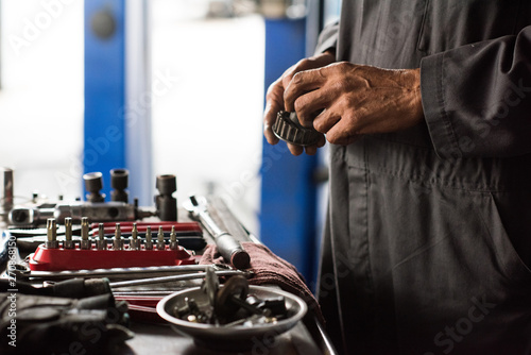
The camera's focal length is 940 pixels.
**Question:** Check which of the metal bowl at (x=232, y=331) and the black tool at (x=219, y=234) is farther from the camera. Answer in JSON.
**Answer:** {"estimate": "black tool"}

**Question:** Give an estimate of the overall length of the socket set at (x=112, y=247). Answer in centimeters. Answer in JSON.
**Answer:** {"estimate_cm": 19.6}

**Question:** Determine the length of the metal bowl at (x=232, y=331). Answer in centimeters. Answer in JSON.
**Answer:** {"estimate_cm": 12.7}

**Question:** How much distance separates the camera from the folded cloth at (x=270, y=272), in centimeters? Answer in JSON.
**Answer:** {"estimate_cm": 102.8}

